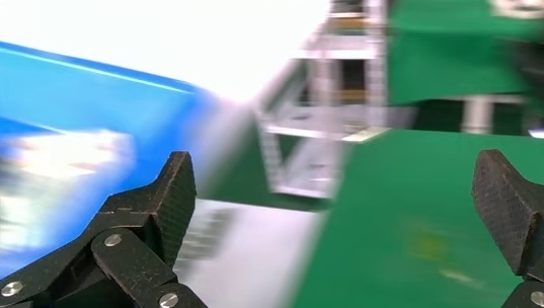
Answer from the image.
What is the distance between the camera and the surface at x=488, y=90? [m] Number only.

1.251

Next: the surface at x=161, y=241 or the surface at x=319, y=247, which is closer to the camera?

surface at x=161, y=241

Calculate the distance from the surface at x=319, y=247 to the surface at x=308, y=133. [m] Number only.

1.044

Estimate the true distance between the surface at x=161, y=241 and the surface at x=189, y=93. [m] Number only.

0.197

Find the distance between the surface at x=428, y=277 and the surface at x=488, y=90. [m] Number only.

0.911

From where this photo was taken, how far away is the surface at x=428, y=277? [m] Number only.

0.533

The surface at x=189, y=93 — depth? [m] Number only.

0.309

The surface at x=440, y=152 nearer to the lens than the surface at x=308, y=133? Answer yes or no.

Yes

